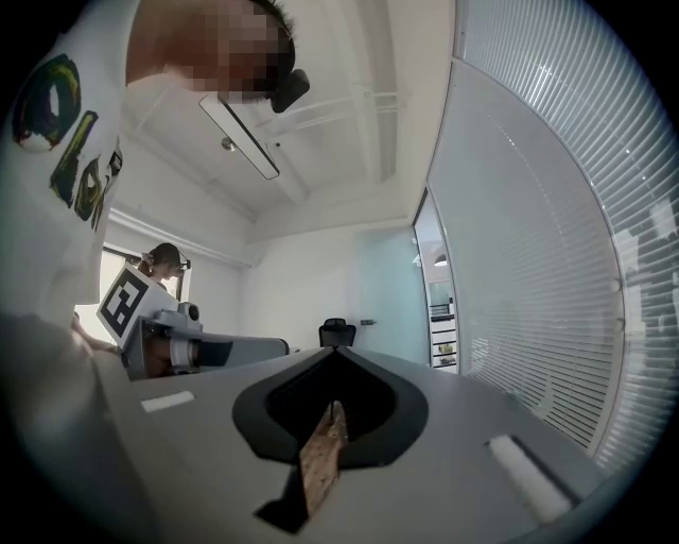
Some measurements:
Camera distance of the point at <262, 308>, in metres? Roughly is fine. 2.58 m
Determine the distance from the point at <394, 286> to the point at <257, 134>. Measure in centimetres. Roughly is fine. 261 cm
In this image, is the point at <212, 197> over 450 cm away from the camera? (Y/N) N
